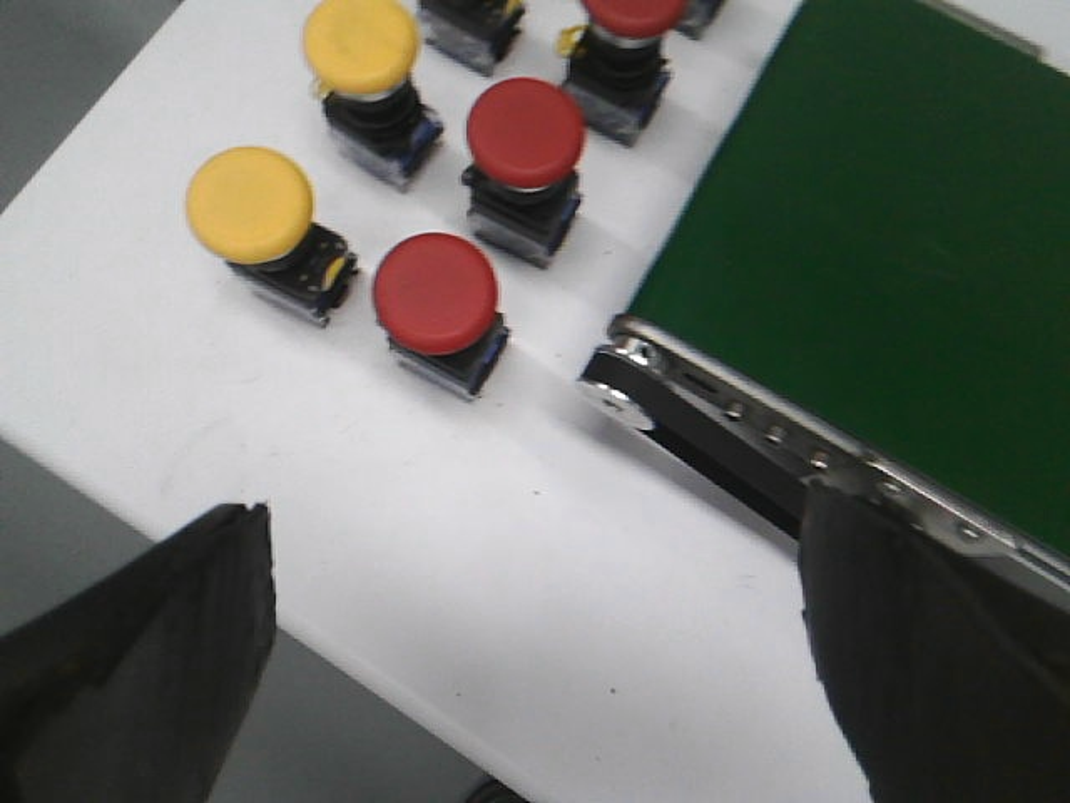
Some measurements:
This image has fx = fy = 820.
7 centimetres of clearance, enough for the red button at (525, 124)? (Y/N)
Y.
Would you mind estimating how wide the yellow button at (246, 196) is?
Something like 3.7 centimetres.
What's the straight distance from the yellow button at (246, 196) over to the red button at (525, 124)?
Roughly 8.9 centimetres.
